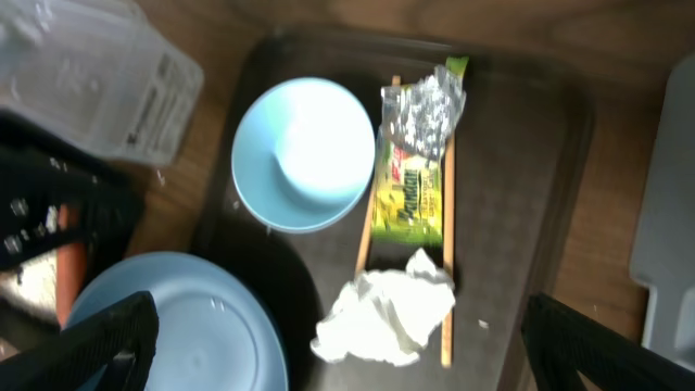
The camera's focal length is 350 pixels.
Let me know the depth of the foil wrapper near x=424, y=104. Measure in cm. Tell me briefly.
The depth is 27.1 cm.
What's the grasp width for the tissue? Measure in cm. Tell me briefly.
7.4 cm
